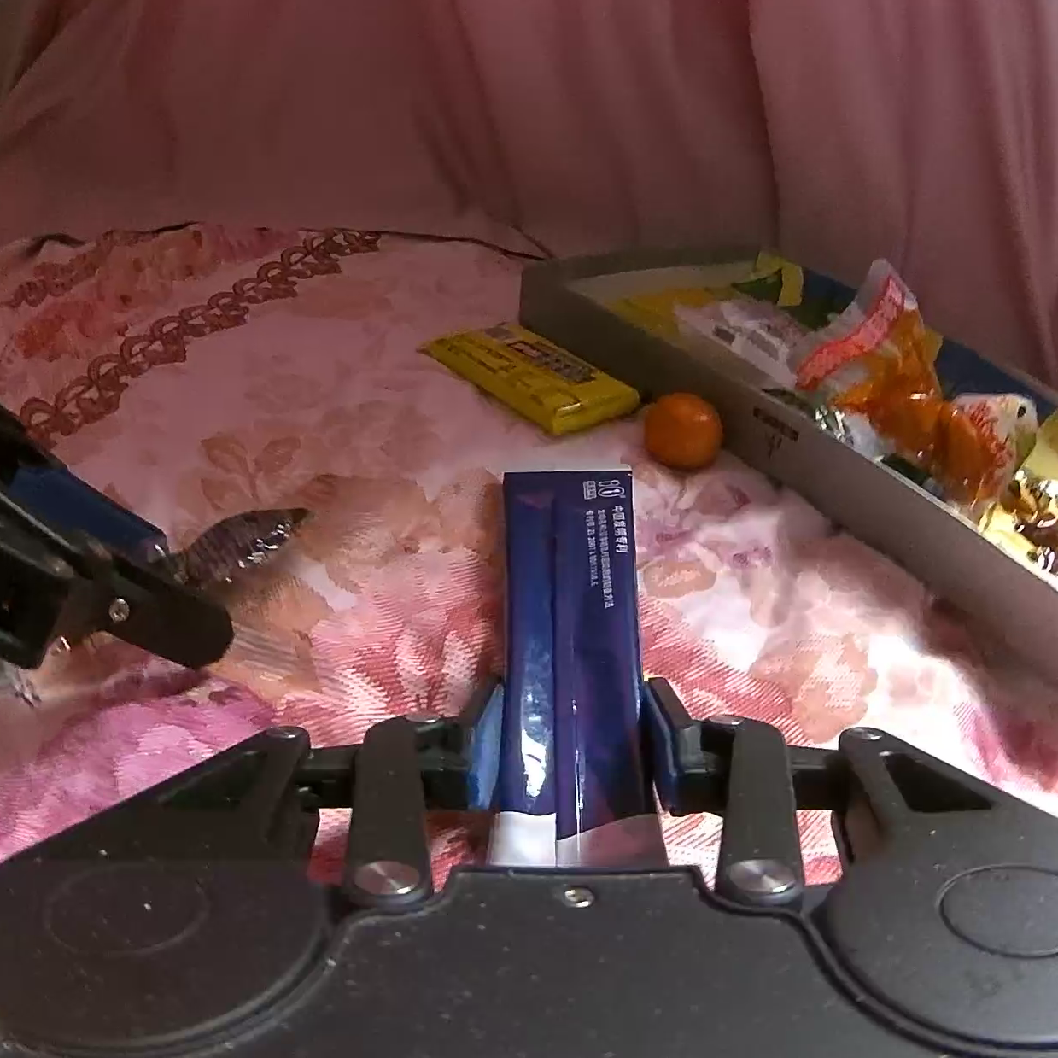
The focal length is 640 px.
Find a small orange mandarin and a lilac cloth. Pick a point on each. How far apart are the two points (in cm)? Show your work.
Small orange mandarin: pixel (684, 430), depth ≈ 26.0 cm
Lilac cloth: pixel (840, 111), depth ≈ 37.7 cm
Difference across the image ≈ 32.5 cm
Depth difference = 37.7 - 26.0 = 11.7 cm
Total distance = sqrt(difference across the image^2 + depth difference^2) = sqrt(32.5^2 + 11.7^2) = 34.5 cm
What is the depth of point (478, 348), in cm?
30.0
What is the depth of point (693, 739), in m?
0.10
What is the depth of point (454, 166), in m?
0.51
